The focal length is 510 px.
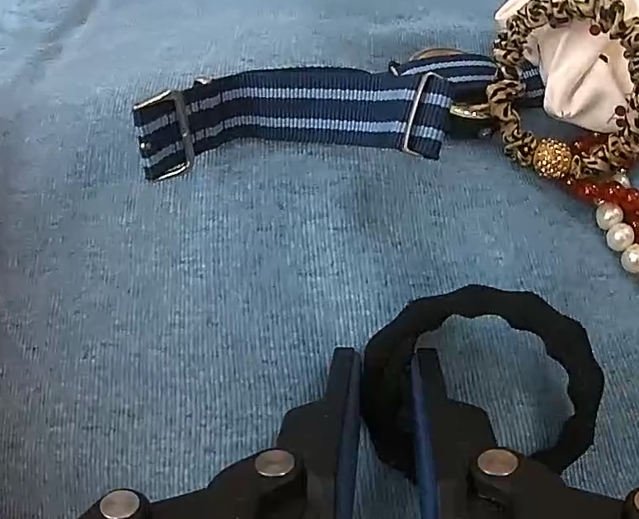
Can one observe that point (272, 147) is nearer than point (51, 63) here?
Yes

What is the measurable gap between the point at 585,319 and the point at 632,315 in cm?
1.7

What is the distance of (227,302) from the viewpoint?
12.9 cm

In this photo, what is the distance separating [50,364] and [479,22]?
7.79 inches

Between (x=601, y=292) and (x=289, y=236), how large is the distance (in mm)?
92

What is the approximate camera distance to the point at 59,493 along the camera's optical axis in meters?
0.103

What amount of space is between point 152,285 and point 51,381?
38 mm

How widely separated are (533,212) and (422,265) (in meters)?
0.043

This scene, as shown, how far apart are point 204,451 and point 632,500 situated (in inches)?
3.53

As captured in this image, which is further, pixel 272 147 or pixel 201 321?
pixel 272 147

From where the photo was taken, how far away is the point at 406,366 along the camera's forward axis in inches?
4.51

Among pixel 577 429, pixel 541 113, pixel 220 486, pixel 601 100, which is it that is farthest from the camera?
pixel 541 113

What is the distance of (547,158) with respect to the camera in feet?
0.480

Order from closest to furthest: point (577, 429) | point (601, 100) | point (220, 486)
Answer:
point (220, 486) < point (577, 429) < point (601, 100)

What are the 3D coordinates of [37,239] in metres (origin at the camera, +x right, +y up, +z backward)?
(-0.085, 0.005, -0.136)

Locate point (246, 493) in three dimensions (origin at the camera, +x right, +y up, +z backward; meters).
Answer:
(-0.012, -0.037, -0.074)

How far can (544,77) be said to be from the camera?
145 millimetres

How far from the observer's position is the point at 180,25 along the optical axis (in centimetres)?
18.2

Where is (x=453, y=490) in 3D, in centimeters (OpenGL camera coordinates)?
(2.0, -3.8, -7.4)

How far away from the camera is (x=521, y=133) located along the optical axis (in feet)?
0.495

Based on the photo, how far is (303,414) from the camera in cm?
9.8

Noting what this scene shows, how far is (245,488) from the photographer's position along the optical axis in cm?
7.6

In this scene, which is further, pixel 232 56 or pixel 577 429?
pixel 232 56
